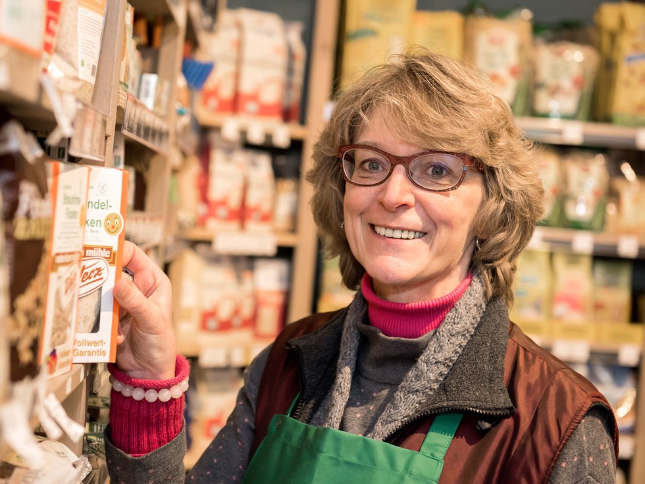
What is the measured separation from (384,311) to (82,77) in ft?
2.61

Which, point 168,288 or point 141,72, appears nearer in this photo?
point 168,288

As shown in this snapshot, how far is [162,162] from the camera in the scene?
2047 mm

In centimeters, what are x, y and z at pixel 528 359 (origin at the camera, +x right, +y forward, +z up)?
(41, 135, -24)

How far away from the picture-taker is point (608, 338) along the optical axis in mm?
3074

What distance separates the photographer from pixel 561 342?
9.91ft

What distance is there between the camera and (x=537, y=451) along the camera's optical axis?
120 centimetres

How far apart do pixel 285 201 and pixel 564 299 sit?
1373mm

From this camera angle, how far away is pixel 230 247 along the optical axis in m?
2.92

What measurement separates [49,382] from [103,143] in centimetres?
37

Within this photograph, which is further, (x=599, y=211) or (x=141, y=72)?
(x=599, y=211)

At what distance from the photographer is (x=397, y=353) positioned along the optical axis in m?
1.43

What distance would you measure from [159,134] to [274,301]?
1.49m

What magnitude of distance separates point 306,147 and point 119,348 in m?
1.96

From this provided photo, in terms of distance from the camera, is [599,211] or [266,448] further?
[599,211]

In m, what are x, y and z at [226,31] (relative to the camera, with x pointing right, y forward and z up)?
(-0.43, 3.03, 0.94)

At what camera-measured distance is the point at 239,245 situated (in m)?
2.93

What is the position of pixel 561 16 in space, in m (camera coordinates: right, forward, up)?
(1.26, 3.57, 1.19)

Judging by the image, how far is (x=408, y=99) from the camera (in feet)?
4.65

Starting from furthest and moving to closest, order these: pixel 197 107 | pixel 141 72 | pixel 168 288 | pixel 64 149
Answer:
1. pixel 197 107
2. pixel 141 72
3. pixel 168 288
4. pixel 64 149

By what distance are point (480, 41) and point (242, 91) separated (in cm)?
109

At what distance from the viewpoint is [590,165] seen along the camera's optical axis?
122 inches

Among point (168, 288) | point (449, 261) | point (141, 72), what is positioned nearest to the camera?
point (168, 288)
